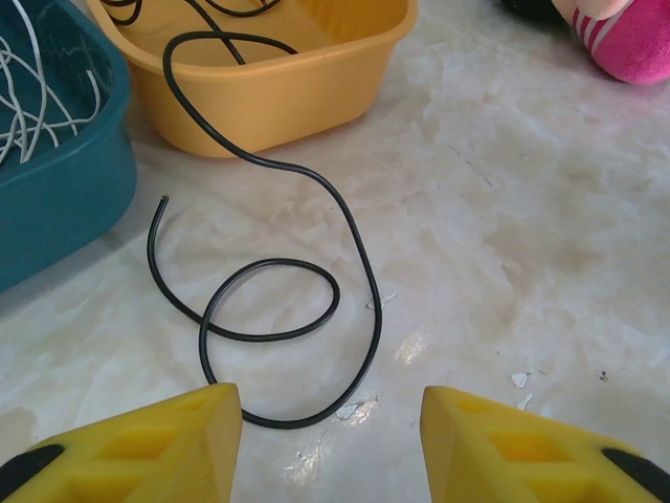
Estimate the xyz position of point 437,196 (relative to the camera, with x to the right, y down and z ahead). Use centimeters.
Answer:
(6.3, -3.4, 23.9)

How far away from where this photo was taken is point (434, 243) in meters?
0.221

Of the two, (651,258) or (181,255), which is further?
(651,258)

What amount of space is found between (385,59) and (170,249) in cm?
14.9

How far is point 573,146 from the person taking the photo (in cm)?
28.1

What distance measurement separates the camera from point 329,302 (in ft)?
0.637

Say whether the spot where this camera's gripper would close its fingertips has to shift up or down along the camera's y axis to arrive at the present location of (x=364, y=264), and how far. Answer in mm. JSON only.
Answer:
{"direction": "up", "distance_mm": 30}

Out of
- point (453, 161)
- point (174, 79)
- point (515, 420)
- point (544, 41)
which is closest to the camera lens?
point (515, 420)

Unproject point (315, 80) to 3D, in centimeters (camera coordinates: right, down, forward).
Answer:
(-0.6, -8.4, 19.7)

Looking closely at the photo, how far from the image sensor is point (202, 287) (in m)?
0.189

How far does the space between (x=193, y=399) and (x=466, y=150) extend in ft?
0.772

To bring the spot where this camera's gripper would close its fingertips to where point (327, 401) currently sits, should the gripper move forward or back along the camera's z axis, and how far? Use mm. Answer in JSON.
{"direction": "forward", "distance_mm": 76}

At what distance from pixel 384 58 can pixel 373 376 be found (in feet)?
0.527

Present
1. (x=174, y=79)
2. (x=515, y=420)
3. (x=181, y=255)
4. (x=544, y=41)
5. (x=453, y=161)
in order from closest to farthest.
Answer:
(x=515, y=420)
(x=174, y=79)
(x=181, y=255)
(x=453, y=161)
(x=544, y=41)

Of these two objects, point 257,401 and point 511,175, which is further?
point 511,175

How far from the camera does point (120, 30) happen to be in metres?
0.273

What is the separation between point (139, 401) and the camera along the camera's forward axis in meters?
0.160

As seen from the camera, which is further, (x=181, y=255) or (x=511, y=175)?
(x=511, y=175)

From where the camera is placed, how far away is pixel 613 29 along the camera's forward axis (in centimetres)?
30.1

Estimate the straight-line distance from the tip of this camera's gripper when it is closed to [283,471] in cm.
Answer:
7.9

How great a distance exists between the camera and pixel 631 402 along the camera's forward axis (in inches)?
7.39

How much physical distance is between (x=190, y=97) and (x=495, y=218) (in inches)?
6.83

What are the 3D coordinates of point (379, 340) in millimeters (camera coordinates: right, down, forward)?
(23, 38, 186)

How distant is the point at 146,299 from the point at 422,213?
0.149m

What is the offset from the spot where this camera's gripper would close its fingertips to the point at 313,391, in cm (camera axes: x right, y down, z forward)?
(-0.7, 2.3, 7.8)

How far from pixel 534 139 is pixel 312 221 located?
6.78 inches

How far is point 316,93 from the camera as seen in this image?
20.8cm
